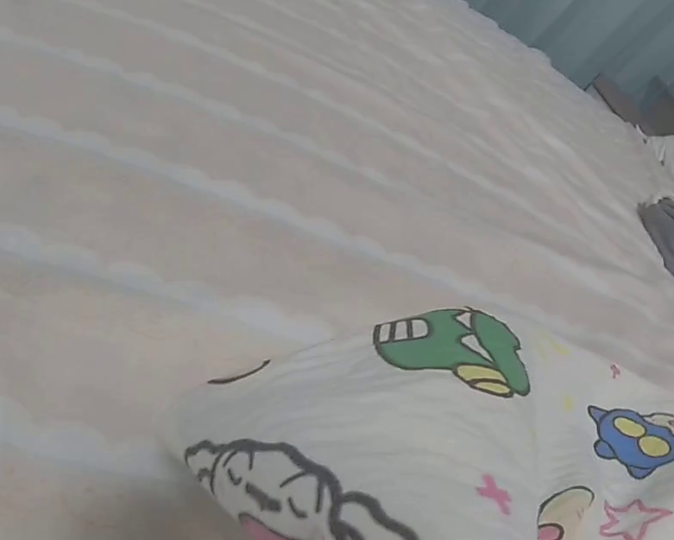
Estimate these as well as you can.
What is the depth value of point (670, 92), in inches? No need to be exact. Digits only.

54

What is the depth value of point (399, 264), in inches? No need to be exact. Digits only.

11

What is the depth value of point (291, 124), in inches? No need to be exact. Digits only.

13

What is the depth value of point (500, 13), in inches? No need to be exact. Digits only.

51

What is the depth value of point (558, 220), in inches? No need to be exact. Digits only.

18

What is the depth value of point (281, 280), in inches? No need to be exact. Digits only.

9

